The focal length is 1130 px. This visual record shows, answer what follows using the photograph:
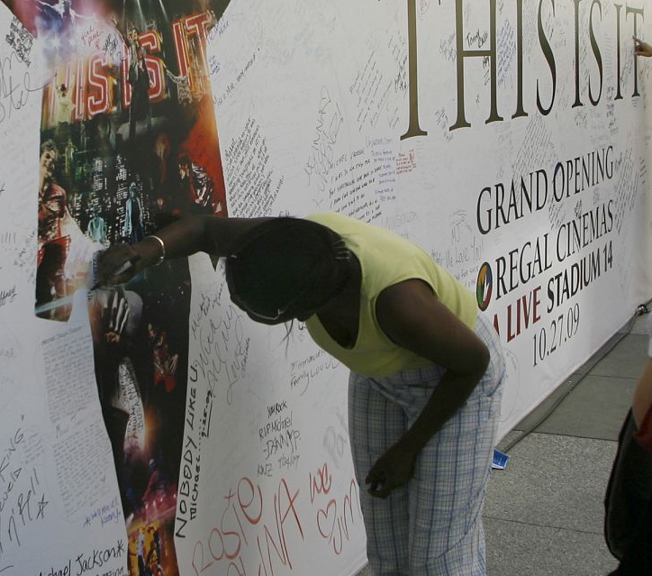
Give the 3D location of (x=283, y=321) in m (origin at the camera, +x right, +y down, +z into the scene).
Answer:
(-0.10, 0.07, 2.61)

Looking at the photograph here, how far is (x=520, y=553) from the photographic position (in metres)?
4.31

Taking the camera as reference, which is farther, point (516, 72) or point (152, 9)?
point (516, 72)

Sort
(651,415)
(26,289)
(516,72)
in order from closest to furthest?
1. (651,415)
2. (26,289)
3. (516,72)

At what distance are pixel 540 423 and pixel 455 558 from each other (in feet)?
10.2

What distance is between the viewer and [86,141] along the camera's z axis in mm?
2659

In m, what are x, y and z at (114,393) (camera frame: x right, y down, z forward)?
(-0.52, 0.26, 2.85)

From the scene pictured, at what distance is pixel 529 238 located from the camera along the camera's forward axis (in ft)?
18.7

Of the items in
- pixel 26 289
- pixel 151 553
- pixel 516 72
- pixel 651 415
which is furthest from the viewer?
pixel 516 72

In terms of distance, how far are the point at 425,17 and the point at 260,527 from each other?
206 cm

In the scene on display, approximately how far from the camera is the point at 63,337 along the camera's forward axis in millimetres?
2664

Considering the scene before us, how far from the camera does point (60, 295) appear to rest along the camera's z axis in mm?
2640

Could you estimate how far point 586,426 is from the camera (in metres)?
5.77

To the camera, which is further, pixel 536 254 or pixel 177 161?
pixel 536 254

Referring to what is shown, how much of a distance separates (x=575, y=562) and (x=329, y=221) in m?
2.04

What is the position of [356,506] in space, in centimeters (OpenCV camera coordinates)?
(11, 77, 410)

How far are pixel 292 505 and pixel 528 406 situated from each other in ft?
8.27

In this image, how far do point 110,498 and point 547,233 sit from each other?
3669 millimetres

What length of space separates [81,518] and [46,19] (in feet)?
3.85

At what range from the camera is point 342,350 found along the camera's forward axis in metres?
2.78

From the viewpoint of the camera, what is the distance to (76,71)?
2.61 meters

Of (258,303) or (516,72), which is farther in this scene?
(516,72)

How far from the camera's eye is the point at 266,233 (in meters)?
2.58
